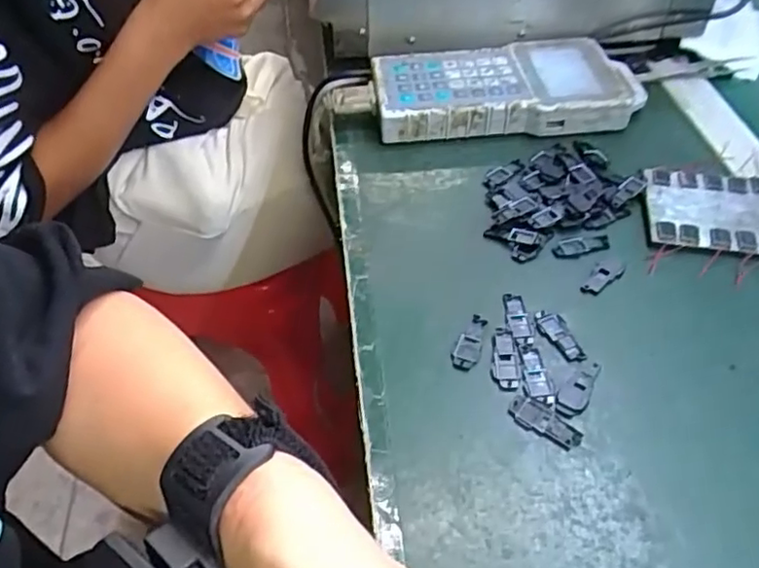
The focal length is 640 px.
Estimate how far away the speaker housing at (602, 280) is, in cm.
42.2
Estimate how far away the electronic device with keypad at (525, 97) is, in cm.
54.9
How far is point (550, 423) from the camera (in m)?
0.347
